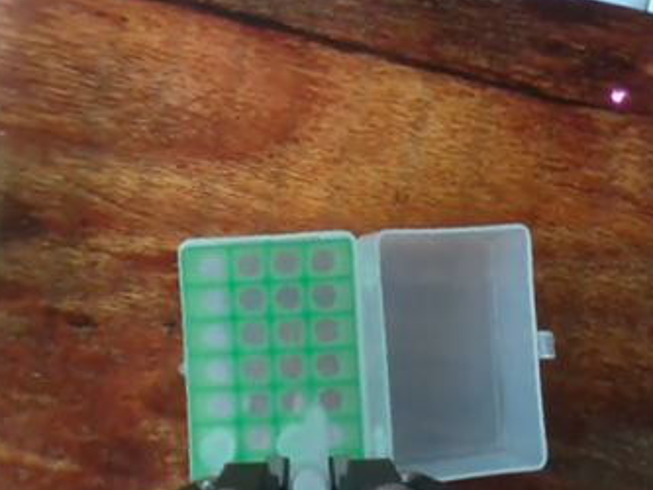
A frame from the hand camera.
the spot at pixel <389, 271> z distance from camera ... 55.6 cm
distance from camera to the spot at pixel <314, 65> ... 55.5 cm
distance from camera to the spot at pixel <14, 193> ... 55.9 cm
